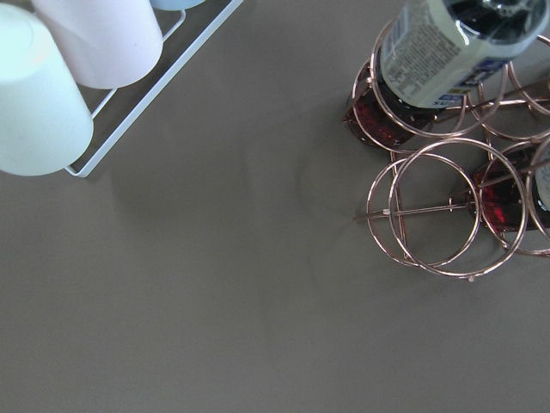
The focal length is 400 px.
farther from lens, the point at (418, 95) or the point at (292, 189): the point at (292, 189)
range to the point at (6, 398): 35 centimetres
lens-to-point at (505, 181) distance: 31 centimetres
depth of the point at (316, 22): 37 centimetres
